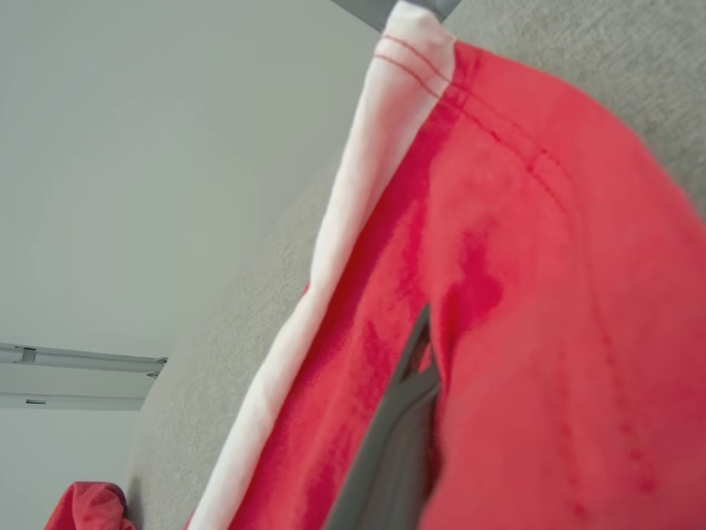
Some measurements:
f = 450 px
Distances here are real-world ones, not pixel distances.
Distance (pixel (198, 189), pixel (217, 348)) ... 405 millimeters
range pixel (144, 33) to pixel (264, 513) ... 491 millimeters
pixel (245, 455) to pixel (19, 43) straight line ... 527 millimeters
